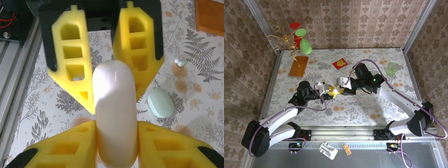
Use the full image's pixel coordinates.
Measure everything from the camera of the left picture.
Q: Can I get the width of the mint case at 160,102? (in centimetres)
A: 4.4 centimetres
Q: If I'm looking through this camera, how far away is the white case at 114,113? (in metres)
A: 0.078 metres
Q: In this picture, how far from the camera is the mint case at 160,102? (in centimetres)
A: 31.7 centimetres
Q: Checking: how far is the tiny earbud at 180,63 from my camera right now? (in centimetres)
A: 38.3 centimetres
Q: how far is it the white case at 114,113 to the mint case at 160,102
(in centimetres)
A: 25.9 centimetres
